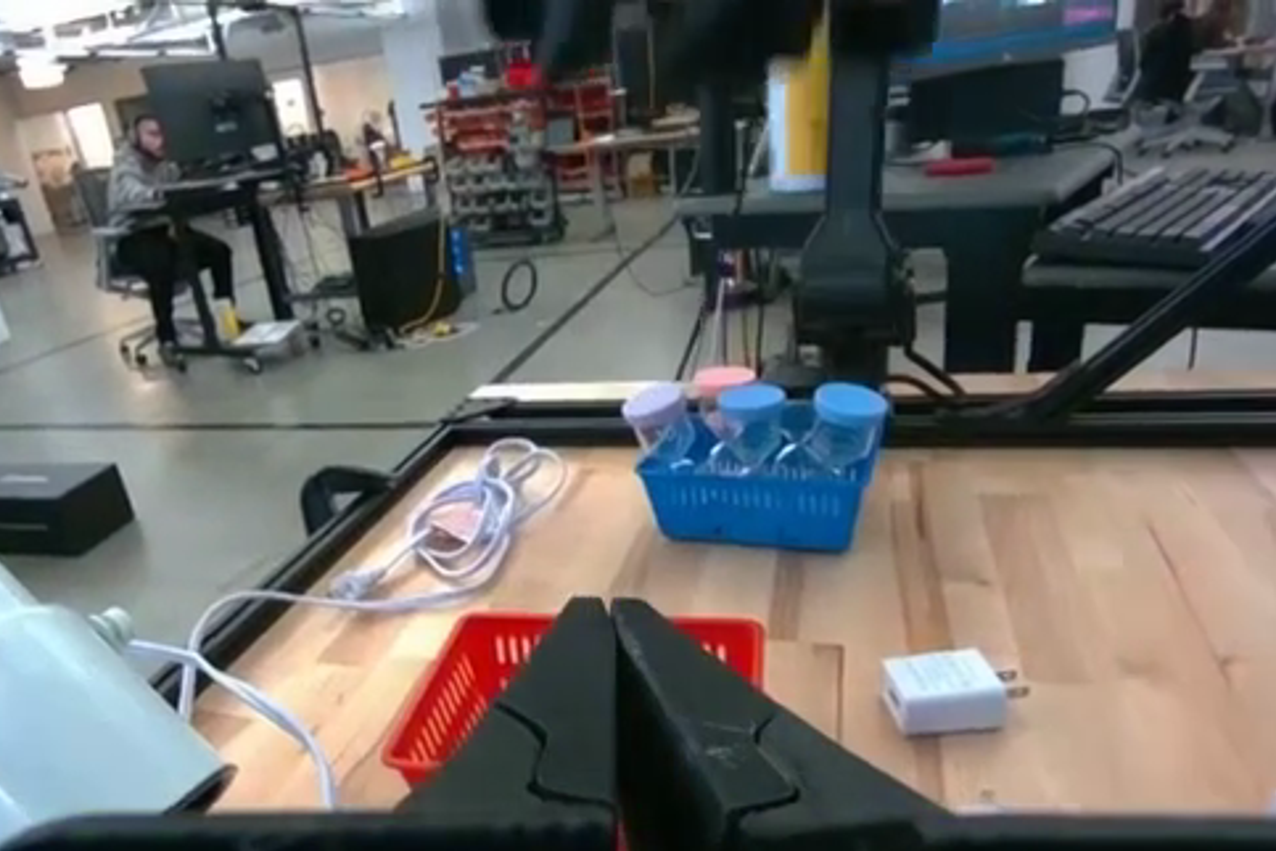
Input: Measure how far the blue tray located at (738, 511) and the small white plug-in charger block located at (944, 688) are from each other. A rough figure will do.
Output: Approximately 20 centimeters
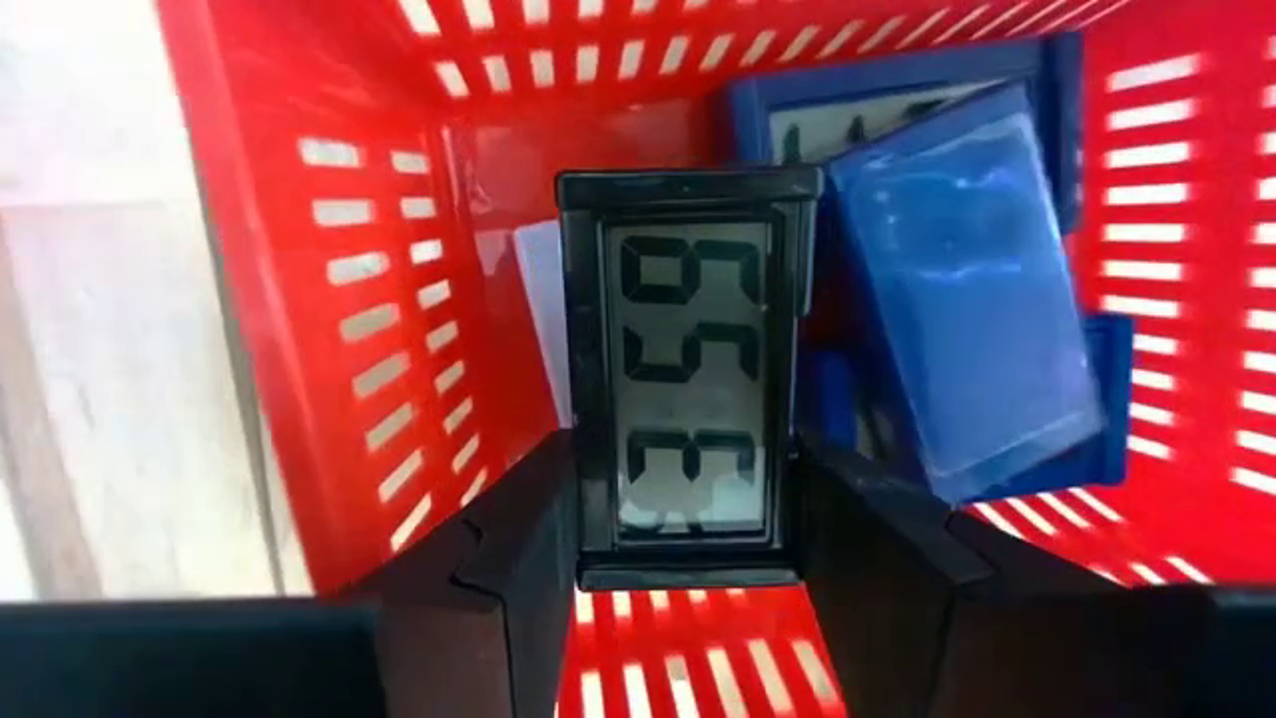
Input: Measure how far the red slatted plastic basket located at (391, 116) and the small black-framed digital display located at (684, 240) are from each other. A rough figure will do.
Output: Approximately 5 centimeters
